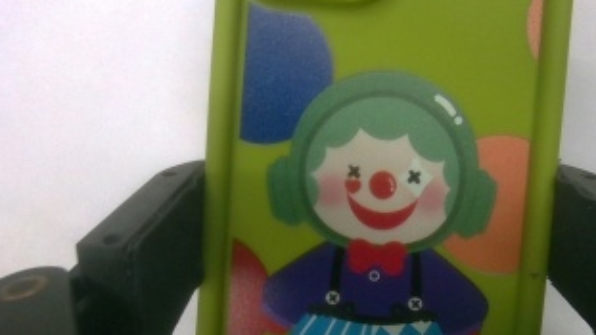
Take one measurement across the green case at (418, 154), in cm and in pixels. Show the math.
Real size ≈ 6.8 cm
Opposite edges: (209, 143), (556, 162)
Size in the image = √((556 - 209)² + (162 - 143)²) = 348 px
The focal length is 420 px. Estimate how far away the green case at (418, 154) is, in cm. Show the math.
Distance = focal length × real size / size in the image = 420 × 6.8 / 348 = 8.2 cm
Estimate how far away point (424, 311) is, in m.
0.083
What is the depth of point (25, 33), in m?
0.171
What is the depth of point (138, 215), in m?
0.066
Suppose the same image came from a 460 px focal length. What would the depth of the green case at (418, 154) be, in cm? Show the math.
Distance = focal length × real size / size in the image = 460 × 6.8 / 348 = 9.0 cm
